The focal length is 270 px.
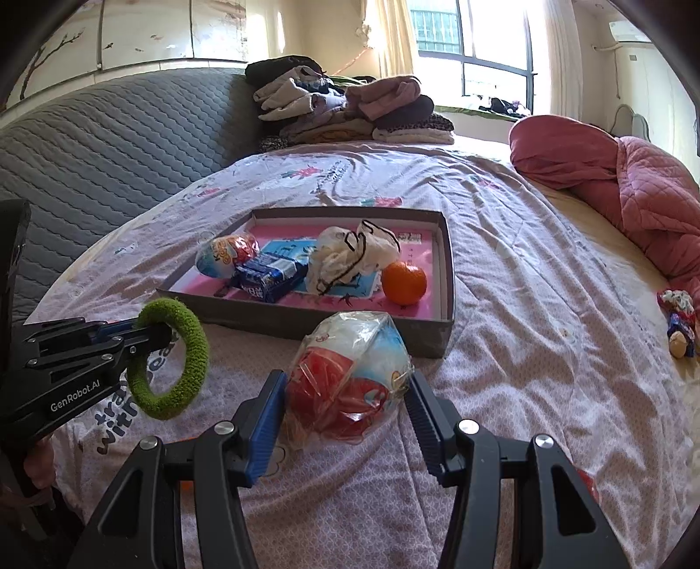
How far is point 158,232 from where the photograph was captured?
46.2 cm

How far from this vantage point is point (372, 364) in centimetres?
10.2

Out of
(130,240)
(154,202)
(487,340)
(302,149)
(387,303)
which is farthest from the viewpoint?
(302,149)

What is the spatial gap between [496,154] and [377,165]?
0.642 metres

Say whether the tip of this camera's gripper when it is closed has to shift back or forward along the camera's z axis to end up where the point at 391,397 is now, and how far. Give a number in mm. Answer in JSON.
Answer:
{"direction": "back", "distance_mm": 27}

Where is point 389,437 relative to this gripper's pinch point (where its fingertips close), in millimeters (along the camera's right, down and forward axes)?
(25, 44, 22)

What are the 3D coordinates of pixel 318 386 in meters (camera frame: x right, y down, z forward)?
(-0.011, 0.030, 0.098)

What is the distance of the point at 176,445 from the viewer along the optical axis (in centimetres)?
6.7

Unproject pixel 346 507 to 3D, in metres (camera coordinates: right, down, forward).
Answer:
(-0.001, 0.113, 0.121)

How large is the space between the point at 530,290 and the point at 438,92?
11.026 ft

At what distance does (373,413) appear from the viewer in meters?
0.099

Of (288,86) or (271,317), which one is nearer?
(271,317)

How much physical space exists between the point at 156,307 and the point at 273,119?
134.9 cm

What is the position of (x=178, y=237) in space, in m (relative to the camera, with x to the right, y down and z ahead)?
(-0.324, -0.133, 0.429)

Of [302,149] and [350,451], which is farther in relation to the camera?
[302,149]

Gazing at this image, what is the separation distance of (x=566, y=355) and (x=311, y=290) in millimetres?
229

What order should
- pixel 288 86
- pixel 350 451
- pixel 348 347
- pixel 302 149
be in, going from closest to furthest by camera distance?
1. pixel 348 347
2. pixel 350 451
3. pixel 302 149
4. pixel 288 86

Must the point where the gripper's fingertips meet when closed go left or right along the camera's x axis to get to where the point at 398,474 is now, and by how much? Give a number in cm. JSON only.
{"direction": "right", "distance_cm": 2.9}

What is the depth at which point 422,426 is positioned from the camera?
0.289ft

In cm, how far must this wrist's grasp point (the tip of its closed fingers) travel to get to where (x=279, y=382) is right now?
3.8

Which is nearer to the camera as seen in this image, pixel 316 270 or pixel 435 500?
pixel 435 500

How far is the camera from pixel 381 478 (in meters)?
0.132

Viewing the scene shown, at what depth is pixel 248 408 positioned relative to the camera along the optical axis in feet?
0.287

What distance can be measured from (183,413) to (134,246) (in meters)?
0.455

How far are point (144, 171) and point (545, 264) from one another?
1098mm

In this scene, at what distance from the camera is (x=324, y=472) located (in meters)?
0.137

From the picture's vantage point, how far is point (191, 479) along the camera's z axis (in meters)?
0.061
